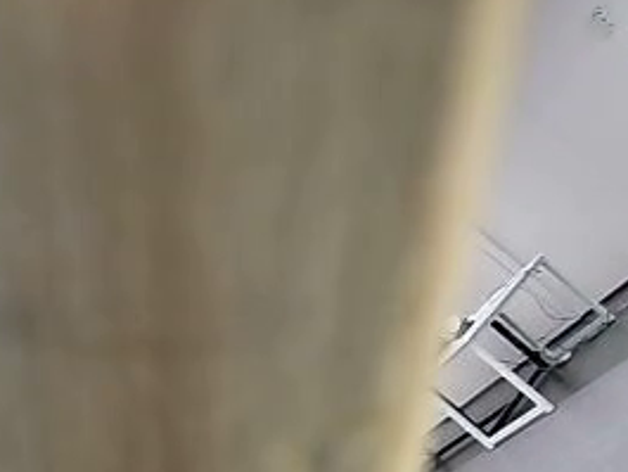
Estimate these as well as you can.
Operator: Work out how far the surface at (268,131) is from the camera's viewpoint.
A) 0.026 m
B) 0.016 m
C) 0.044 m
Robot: C
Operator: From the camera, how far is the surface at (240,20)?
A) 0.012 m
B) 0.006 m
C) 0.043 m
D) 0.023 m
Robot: C
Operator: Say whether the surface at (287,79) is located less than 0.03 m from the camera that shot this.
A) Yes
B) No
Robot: B
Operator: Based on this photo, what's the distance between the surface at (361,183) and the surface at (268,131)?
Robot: 0.006 m
